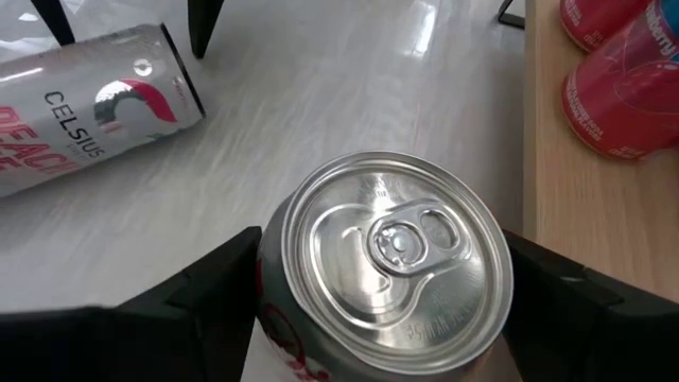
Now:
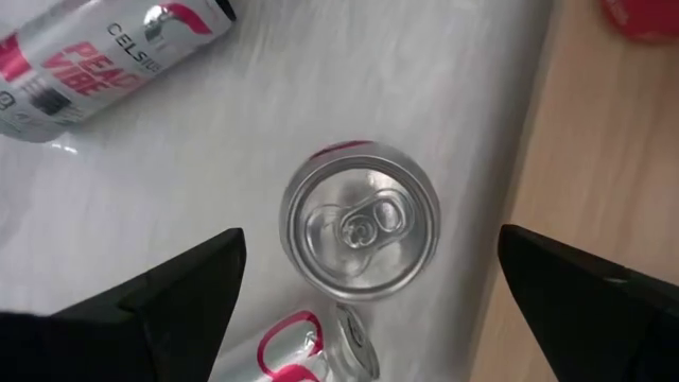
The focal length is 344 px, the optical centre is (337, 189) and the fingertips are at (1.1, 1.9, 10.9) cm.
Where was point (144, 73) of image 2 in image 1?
[77, 156]
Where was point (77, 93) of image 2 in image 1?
out of view
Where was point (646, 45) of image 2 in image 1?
[619, 161]
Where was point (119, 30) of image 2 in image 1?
[60, 99]
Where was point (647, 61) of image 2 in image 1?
[622, 175]
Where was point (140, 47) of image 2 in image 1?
[82, 123]
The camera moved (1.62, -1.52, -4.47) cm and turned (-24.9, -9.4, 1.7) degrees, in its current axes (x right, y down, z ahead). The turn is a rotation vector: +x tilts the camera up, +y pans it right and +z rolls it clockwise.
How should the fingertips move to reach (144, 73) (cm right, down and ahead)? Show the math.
In image 1: (77, 156)
Lens distortion: small
With the camera's turn undone = (77, 156) rotated by (24.9, 9.4, -1.7) degrees = (126, 9)
Parallax in y = 9 - 73 = -64 px
Pixels from centre = 9 - 189 = -180 px
Depth = (focal length * move down - pixels from centre * move ahead) / parallax = (344 * (-1.52) - (-180) * (-4.47)) / (-64) = (-522.88 - 804.6) / (-64) = -1327.48 / (-64) = 20.7 cm
Right of the camera: about -11.7 cm
Down from the camera: about -7.1 cm
Offset = (right, down, depth) - fingertips = (-11.7, -7.1, 20.7) - (1.1, 1.9, 10.9) = (-12.8, -9.0, 9.8) cm
If I closed now, would that point be between the fingertips? no
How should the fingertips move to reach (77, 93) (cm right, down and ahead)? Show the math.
In image 1: out of view, so can't triangulate
Depth by eye: about 19.9 cm
Right of the camera: about -15.2 cm
Down from the camera: about -5.6 cm
Offset = (right, down, depth) - fingertips = (-15.2, -5.6, 19.9) - (1.1, 1.9, 10.9) = (-16.3, -7.5, 9.0) cm
If I closed now, would that point be between the fingertips? no
